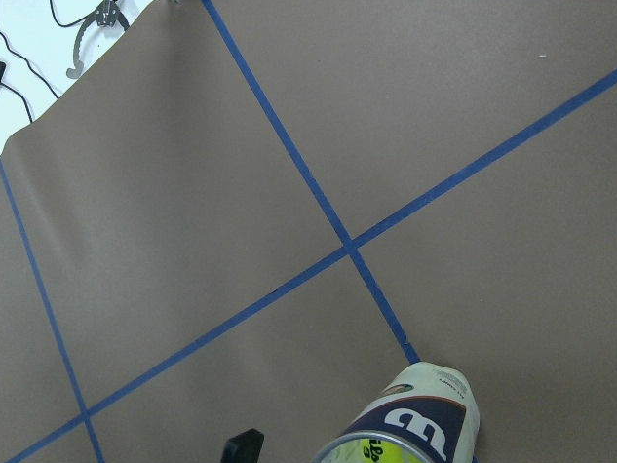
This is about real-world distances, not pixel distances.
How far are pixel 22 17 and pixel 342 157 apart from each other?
0.753 m

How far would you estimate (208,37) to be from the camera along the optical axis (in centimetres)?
53.7

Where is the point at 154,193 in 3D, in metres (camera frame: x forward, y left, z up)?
(0.548, 0.188, 0.046)

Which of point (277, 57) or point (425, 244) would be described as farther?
point (277, 57)

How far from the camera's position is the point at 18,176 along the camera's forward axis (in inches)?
25.50

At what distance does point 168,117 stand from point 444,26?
330mm

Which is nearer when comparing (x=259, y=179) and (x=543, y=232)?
(x=543, y=232)

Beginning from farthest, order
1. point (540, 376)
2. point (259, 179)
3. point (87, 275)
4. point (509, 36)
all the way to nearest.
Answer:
point (87, 275)
point (259, 179)
point (509, 36)
point (540, 376)

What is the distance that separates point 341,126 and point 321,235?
114 mm

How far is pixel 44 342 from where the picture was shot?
59.8cm

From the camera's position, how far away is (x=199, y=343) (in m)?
0.506

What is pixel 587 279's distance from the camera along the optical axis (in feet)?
1.202

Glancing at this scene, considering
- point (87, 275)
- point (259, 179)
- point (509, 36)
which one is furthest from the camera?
point (87, 275)

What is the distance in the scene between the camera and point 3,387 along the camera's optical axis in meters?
0.622

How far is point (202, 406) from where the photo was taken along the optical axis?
49.6cm

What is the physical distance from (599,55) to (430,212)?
0.191 m

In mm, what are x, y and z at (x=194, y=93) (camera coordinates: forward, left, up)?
(537, 136, 166)

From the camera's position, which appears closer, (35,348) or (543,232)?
(543,232)

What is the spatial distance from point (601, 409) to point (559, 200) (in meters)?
0.171

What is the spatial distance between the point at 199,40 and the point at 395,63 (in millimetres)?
247

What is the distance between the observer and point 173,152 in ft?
1.780

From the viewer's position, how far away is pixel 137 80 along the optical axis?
22.62 inches

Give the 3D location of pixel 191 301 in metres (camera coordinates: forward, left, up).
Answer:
(0.514, 0.134, -0.080)
